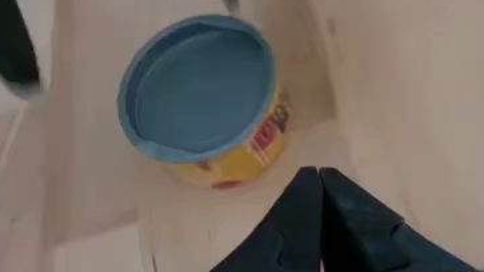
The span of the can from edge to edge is 6 cm.
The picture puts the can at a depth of 16 cm.
